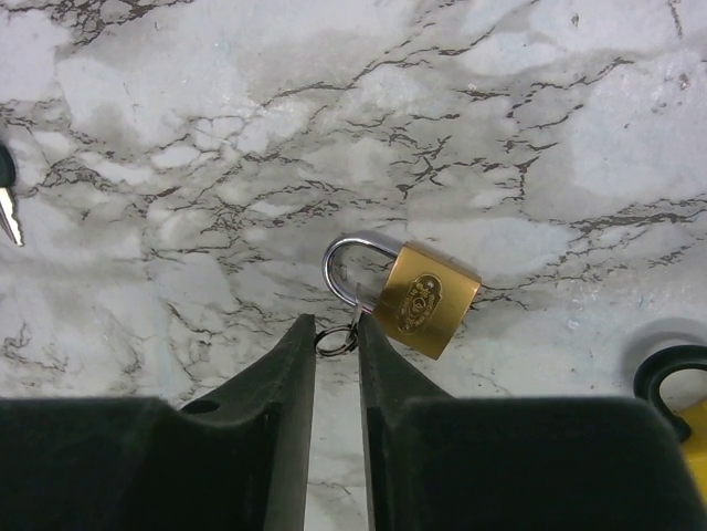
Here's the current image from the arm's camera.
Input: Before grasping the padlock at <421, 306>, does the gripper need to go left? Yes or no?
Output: No.
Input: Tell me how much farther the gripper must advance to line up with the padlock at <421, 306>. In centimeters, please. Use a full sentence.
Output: The forward offset of the padlock at <421, 306> from the gripper's fingertips along the gripper's pointing direction is 1.1 centimeters.
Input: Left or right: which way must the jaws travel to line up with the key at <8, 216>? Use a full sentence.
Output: Compared with the jaws, the key at <8, 216> is off to the left.
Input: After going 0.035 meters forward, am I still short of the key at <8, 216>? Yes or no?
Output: Yes.
